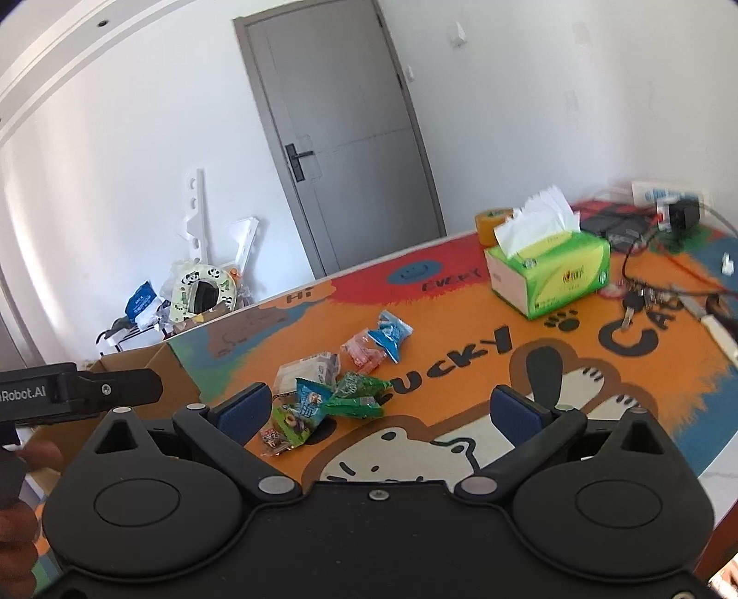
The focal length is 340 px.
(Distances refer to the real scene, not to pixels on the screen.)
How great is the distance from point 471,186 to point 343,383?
1.376 meters

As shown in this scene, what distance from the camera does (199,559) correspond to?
0.035m

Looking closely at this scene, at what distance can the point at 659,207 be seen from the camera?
0.419 m

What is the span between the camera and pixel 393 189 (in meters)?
1.910

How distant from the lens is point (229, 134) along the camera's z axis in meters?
1.608

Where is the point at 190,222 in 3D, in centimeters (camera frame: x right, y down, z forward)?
(-102.8, -45.7, 164.6)

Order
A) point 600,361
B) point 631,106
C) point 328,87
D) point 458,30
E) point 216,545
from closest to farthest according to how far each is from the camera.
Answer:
point 216,545 → point 600,361 → point 631,106 → point 458,30 → point 328,87

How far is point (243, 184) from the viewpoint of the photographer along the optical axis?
1729mm

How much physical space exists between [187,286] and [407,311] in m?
1.493

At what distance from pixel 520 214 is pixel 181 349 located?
584 mm

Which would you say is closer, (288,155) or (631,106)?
(631,106)

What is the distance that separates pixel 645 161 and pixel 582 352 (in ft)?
1.821

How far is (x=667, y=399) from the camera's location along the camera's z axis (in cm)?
18.9

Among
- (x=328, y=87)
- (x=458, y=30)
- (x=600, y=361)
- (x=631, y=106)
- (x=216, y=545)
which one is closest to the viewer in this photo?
(x=216, y=545)

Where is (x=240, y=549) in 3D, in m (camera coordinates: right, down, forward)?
(-0.021, 0.037, 0.039)

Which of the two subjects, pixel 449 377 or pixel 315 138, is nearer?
pixel 449 377

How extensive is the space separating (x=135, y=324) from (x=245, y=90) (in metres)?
1.536

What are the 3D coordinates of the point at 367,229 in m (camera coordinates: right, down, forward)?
(-0.063, -0.445, 1.967)

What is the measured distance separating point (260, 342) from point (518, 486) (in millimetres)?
473

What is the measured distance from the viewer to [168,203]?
166.7 cm

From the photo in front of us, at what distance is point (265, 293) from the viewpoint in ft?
6.500

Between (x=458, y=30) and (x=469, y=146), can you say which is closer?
(x=458, y=30)

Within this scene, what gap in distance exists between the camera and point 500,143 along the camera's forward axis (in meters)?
1.065
